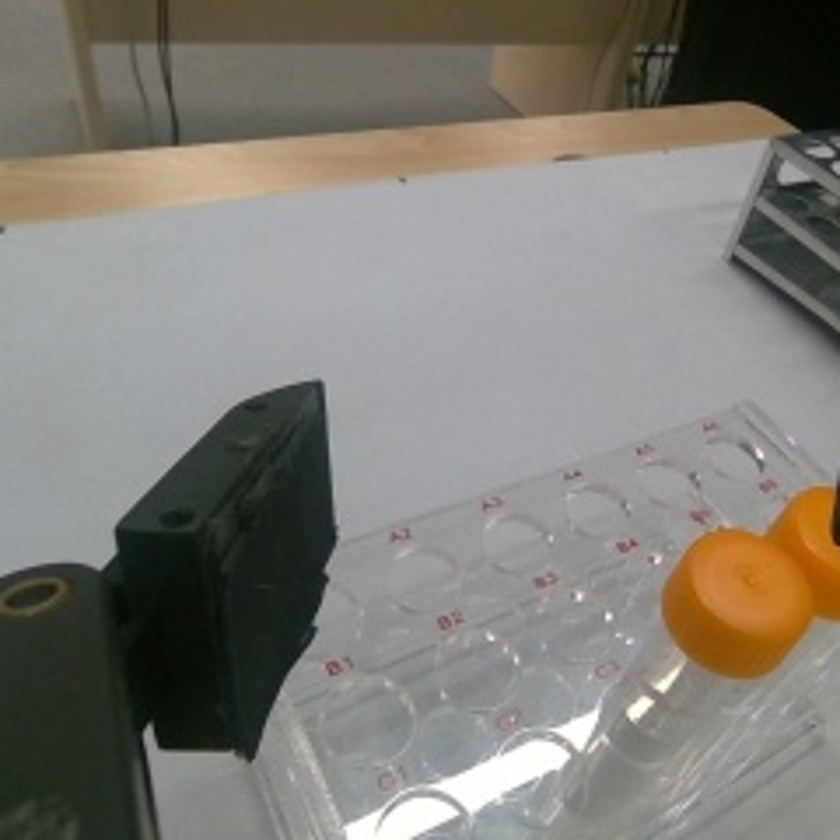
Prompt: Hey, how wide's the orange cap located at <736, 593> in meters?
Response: 0.019

